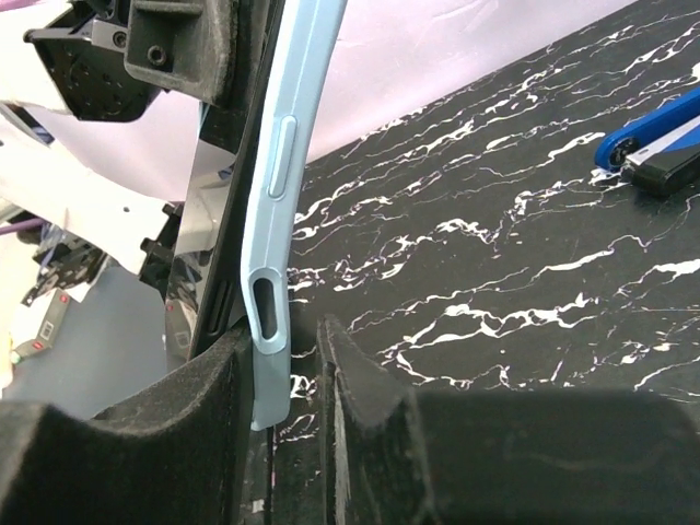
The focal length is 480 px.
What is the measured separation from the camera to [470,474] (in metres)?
0.031

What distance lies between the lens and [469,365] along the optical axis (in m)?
0.380

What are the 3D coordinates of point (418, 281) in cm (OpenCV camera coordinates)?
(6.4, 1.8, 46.0)

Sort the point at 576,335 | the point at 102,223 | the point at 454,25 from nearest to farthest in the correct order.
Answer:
the point at 576,335 → the point at 102,223 → the point at 454,25

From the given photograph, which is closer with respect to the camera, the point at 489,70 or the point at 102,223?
the point at 102,223

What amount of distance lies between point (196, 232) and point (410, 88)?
0.594 metres

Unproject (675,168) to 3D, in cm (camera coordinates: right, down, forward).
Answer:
(24.9, -7.2, 38.5)

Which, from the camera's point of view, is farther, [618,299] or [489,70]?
[489,70]

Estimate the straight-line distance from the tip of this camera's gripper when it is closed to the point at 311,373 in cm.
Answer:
30.8

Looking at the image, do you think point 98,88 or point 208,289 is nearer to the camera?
point 208,289

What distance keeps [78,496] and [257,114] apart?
0.085 meters

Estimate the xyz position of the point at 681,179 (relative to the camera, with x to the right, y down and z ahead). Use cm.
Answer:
(26.0, -6.5, 39.4)

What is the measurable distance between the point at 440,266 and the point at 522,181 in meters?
0.123

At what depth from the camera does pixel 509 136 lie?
0.541 metres

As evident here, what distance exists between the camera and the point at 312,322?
1.604ft

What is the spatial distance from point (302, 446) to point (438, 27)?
53.6 centimetres

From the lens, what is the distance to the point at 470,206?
49.6cm

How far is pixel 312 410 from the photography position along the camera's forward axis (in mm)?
417

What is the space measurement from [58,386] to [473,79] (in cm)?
71.2

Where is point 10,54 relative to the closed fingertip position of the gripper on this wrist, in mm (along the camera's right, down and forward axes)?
(-190, -149, 128)

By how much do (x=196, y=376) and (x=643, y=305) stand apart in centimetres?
35.4

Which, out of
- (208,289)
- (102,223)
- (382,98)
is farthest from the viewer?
(382,98)

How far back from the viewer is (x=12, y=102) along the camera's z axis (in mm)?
308

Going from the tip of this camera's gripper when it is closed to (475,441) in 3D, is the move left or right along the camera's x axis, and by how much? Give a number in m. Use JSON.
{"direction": "right", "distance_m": 0.029}

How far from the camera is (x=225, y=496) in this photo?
0.104m

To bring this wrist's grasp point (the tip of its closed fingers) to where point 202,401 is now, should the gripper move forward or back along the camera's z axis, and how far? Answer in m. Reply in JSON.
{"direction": "back", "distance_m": 0.066}

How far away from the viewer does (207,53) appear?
0.123 meters
